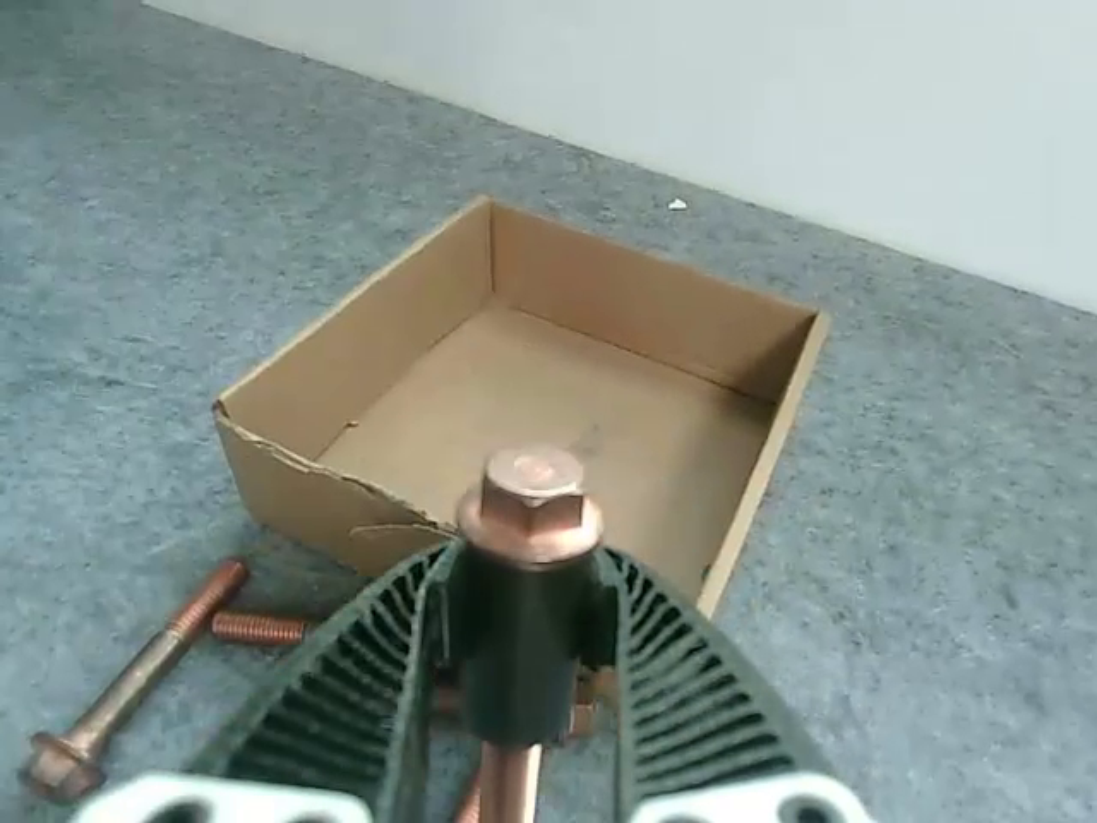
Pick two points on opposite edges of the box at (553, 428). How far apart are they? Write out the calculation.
True span: about 15.1 cm
Edge pixels: (294, 341), (758, 498)
Span in the image = sqrt((758 - 294)^2 + (498 - 341)^2) = 490 px
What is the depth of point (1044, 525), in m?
0.295
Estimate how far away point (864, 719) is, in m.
0.231
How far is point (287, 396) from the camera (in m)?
0.249
